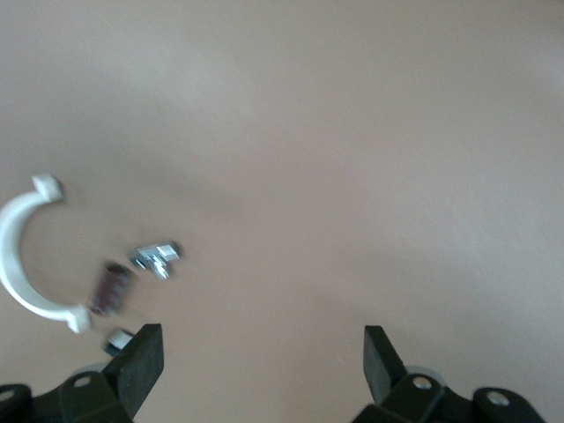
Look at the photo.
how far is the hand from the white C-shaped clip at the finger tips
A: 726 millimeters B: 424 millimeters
B
